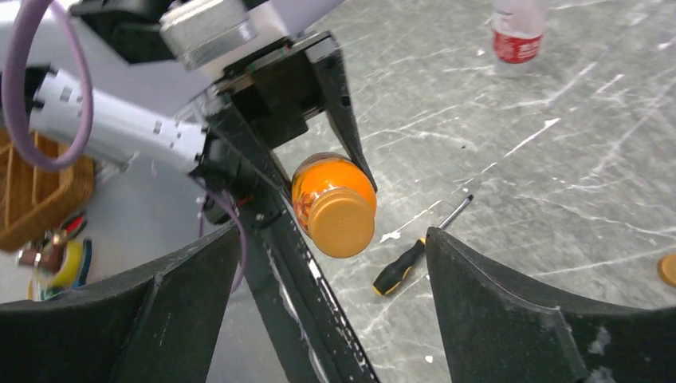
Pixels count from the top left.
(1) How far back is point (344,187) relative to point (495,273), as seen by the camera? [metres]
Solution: 0.131
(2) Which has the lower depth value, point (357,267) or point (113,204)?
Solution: point (357,267)
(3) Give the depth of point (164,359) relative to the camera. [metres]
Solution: 0.090
